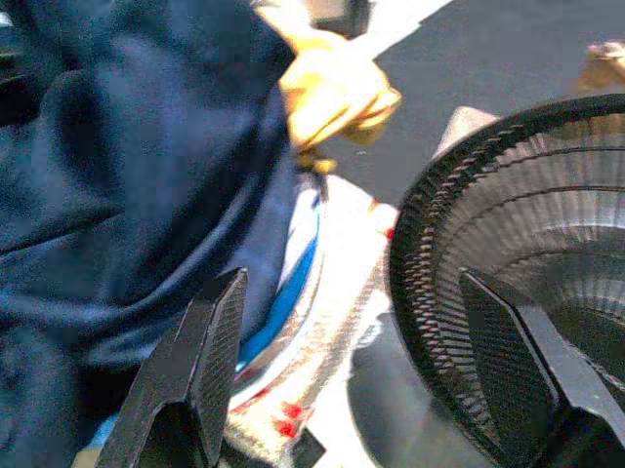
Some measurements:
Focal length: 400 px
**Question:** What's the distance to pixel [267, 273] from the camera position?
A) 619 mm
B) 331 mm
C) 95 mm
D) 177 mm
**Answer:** D

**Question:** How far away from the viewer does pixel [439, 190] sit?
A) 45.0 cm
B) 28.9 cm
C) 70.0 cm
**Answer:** B

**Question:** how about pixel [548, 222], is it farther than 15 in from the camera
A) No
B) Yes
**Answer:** A

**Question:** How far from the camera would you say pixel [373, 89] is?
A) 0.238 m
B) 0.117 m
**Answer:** A

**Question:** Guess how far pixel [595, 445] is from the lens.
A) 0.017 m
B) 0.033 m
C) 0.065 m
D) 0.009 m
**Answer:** C

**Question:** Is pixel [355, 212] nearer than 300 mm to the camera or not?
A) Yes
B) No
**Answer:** B

